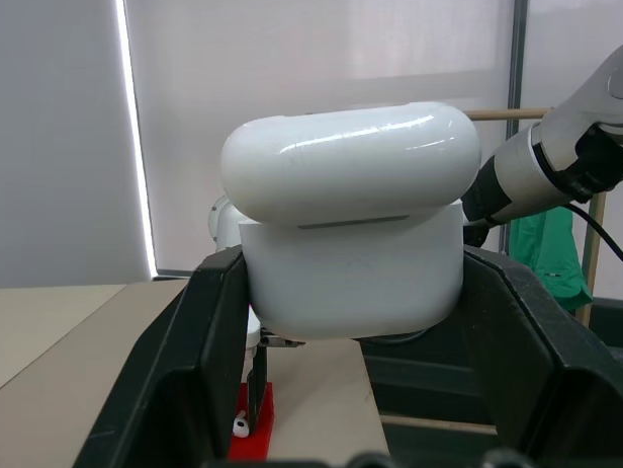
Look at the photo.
Checking pixel (288, 394) against pixel (333, 201), the one with less depth is pixel (333, 201).
The depth of pixel (384, 227) is 0.086 metres.
When pixel (533, 161) and pixel (395, 155) are compared by camera distance, the farther is pixel (533, 161).
Measured in 3D, the distance from pixel (384, 227) to pixel (353, 294) is 0.016 metres.
The scene depth at pixel (353, 294) is 0.089 metres.
Going straight from pixel (333, 201) to pixel (288, 394) covers 0.325 metres.
From the lens, pixel (433, 108) is about 0.075 metres away.
Between pixel (433, 108) and pixel (395, 155), the distance is 0.013 metres.
